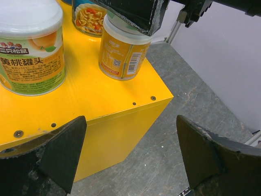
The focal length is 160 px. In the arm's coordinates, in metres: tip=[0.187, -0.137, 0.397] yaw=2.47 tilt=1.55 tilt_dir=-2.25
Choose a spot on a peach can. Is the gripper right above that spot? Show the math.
Peach can: pixel (30, 45)
Spot straight below the gripper: (95, 188)
Offset right in the picture ≈ -0.095 m
Offset up in the picture ≈ 0.043 m
Picture right, in the arm's axes = (cos(yaw), sin(yaw)) = (cos(2.47), sin(2.47)) = (-0.783, 0.622)
Picture up, in the arm's axes = (-sin(yaw), cos(yaw)) = (-0.622, -0.783)
Move = offset right × picture right + offset up × picture up = -0.095 × (-0.783, 0.622) + 0.043 × (-0.622, -0.783) = (0.048, -0.093) m
New position = tip + move = (0.187, -0.137) + (0.048, -0.093) = (0.235, -0.230) m
Distance to move = √(0.048² + (-0.093)²) = 0.105 m
Lined up (within 0.02 m)? 0.105 ≥ 0.02, so no
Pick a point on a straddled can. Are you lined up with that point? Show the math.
Straddled can: pixel (120, 53)
Spot straight below the gripper: (95, 188)
Offset right in the picture ≈ -0.013 m (measured in the arm's xy plane; from this camera angle, the point appears right of the landing spot)
Offset up in the picture ≈ 0.092 m
Picture right, in the arm's axes = (cos(yaw), sin(yaw)) = (cos(2.47), sin(2.47)) = (-0.783, 0.622)
Picture up, in the arm's axes = (-sin(yaw), cos(yaw)) = (-0.622, -0.783)
Move = offset right × picture right + offset up × picture up = -0.013 × (-0.783, 0.622) + 0.092 × (-0.622, -0.783) = (-0.047, -0.080) m
New position = tip + move = (0.187, -0.137) + (-0.047, -0.080) = (0.140, -0.217) m
Distance to move = √((-0.047)² + (-0.080)²) = 0.093 m
Lined up (within 0.02 m)? 0.093 ≥ 0.02, so no
